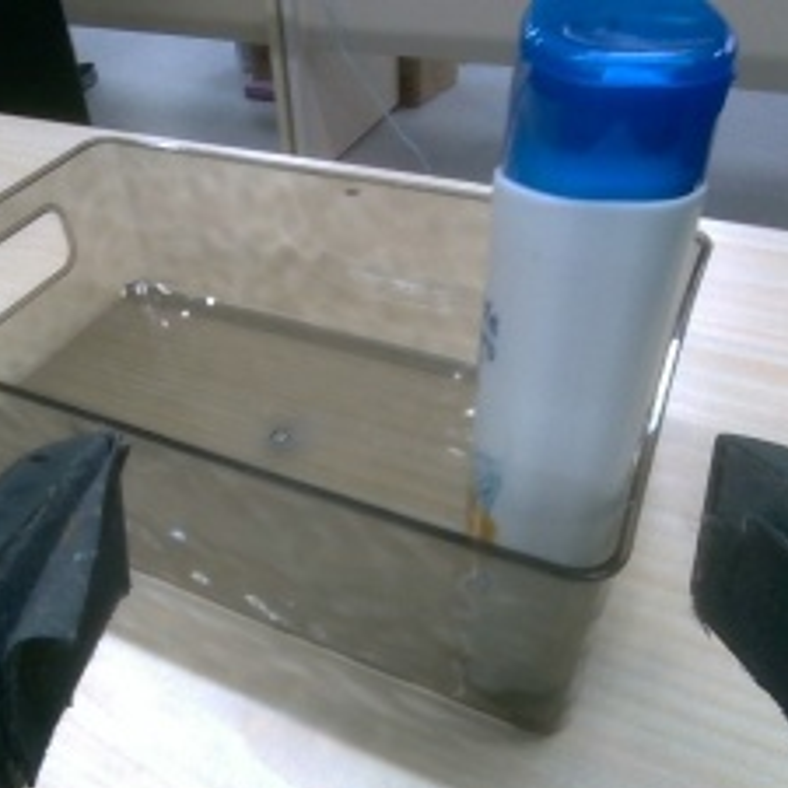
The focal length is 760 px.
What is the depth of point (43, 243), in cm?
42.9
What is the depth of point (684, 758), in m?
0.202
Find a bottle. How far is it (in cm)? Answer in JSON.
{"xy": [625, 68], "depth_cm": 10.7}
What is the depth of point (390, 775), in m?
0.204
